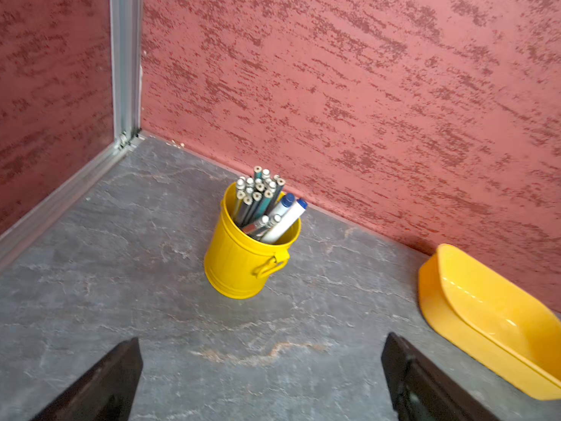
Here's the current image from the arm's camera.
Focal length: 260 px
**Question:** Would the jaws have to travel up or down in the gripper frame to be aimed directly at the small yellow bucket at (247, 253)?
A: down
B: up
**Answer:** A: down

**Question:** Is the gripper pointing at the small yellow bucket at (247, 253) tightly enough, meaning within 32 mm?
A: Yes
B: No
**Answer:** B: No

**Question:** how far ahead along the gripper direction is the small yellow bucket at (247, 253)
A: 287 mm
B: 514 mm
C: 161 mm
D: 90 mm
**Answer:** C: 161 mm

